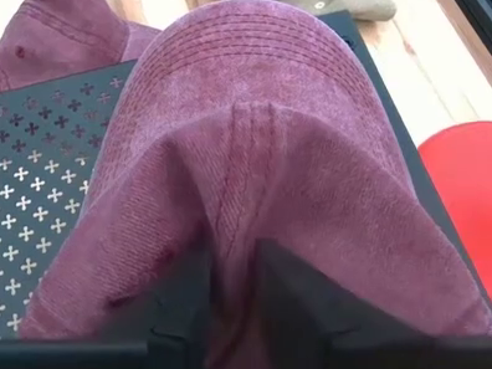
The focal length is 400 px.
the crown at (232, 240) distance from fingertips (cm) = 1.6
